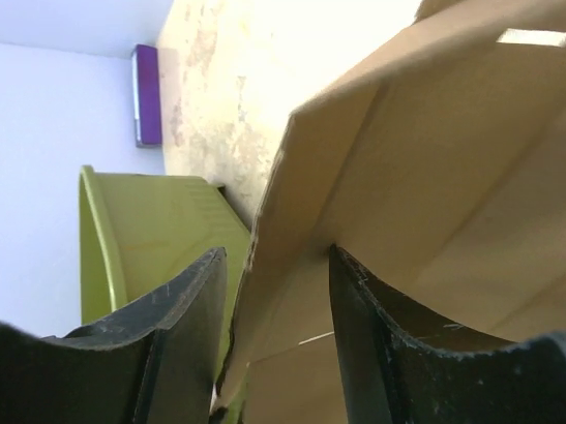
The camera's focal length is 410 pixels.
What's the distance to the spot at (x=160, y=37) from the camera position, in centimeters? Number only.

74.2

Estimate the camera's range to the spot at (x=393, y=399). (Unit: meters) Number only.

0.066

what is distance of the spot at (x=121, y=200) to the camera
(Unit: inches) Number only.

16.0

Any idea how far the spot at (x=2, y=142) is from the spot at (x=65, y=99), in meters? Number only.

0.132

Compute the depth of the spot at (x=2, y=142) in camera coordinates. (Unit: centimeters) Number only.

67.4

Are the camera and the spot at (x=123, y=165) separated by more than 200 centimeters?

no

